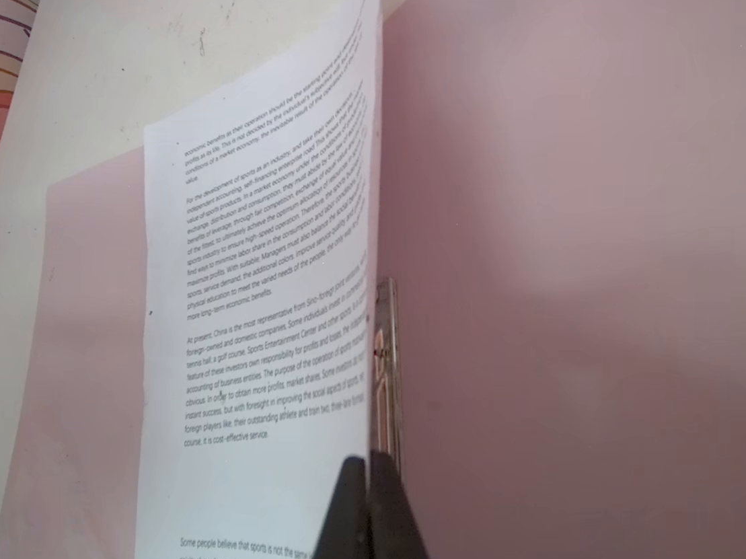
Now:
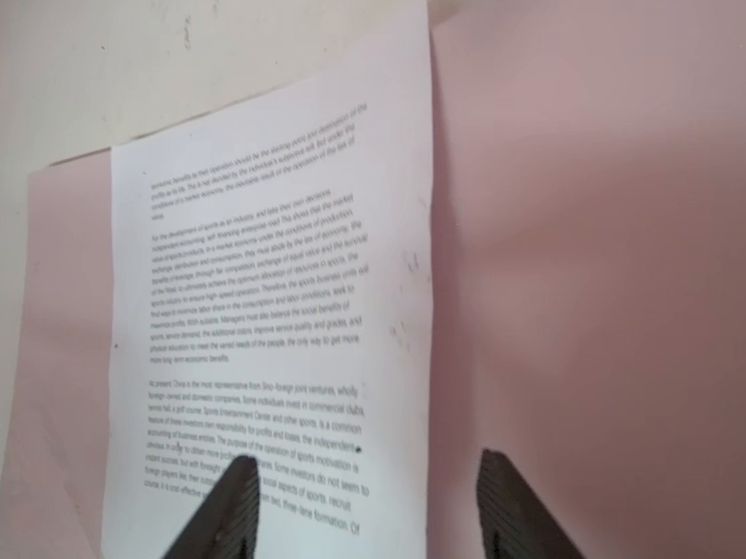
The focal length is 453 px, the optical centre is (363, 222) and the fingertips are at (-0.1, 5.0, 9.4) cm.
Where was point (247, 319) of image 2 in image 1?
[288, 247]
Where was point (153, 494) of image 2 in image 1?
[194, 452]
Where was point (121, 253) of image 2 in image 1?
[154, 224]
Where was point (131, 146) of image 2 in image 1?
[164, 122]
